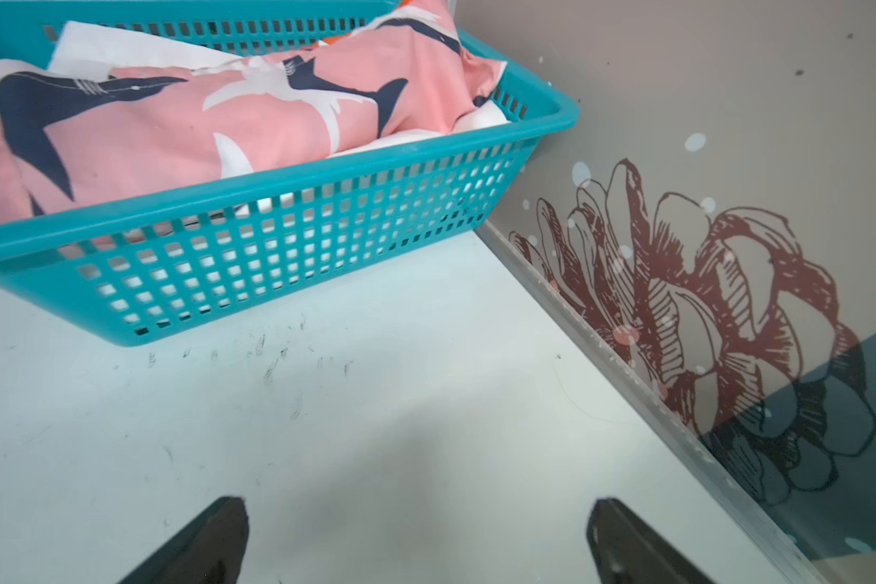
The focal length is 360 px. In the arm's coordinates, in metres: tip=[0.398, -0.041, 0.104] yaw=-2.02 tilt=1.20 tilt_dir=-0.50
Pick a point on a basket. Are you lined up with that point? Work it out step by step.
Basket: at (290, 252)
Spot straight below the gripper: (387, 576)
Gap right in the picture ≈ -0.073 m
Gap up in the picture ≈ 0.149 m
Picture right, in the arm's axes = (cos(yaw), sin(yaw)) = (cos(-2.02), sin(-2.02)) = (-0.434, -0.901)
Picture up, in the arm's axes = (-sin(yaw), cos(yaw)) = (0.901, -0.434)
Move = gap right · picture right + gap up · picture up = -0.073 · (-0.434, -0.901) + 0.149 · (0.901, -0.434) = (0.166, 0.001) m
New position = tip + move = (0.398, -0.041) + (0.166, 0.001) = (0.564, -0.040) m
Distance to move = √(0.166² + 0.001²) = 0.166 m
Lined up (within 0.02 m)? 0.166 ≥ 0.02, so no
